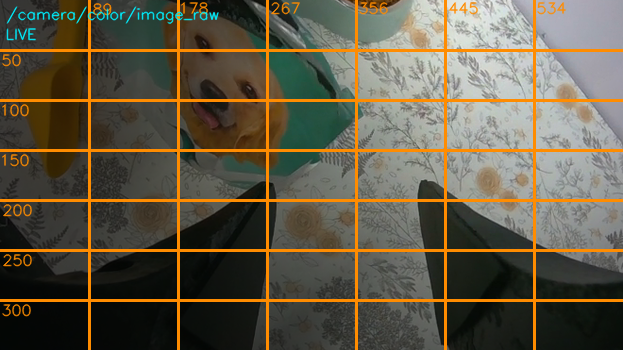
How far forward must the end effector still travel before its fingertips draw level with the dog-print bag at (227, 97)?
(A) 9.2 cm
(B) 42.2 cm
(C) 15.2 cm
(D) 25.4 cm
A
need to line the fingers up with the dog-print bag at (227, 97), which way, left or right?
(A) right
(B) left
B
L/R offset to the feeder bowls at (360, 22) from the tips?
right by 1.5 cm
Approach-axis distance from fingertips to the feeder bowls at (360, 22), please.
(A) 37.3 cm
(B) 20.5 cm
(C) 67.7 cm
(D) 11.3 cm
A
